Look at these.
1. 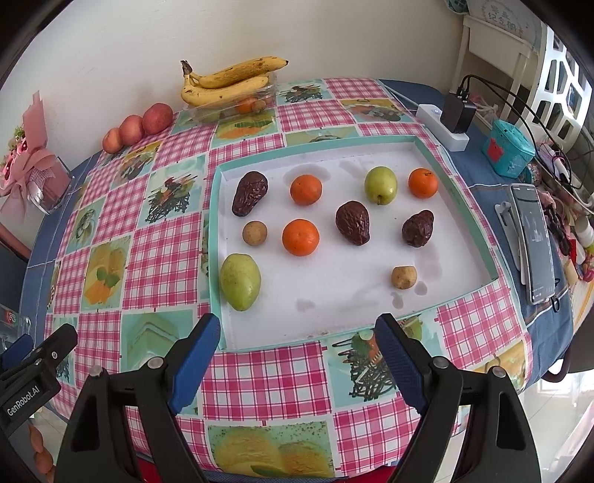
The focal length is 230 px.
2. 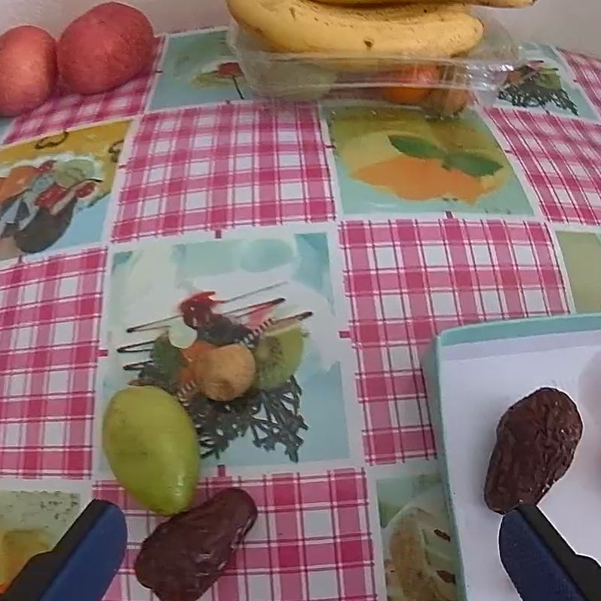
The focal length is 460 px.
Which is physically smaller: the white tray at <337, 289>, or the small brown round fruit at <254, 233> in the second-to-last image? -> small brown round fruit
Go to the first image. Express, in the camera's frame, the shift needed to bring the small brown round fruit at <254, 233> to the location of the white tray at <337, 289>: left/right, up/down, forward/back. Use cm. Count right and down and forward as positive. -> 8.2, 5.5, -1.2
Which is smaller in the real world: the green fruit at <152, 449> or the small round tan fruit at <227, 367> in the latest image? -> small round tan fruit
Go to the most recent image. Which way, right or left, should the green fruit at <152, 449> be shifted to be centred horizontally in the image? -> right
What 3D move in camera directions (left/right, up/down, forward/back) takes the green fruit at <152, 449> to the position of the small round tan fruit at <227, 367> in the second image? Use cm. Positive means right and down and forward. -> 2.4, -3.0, 2.6
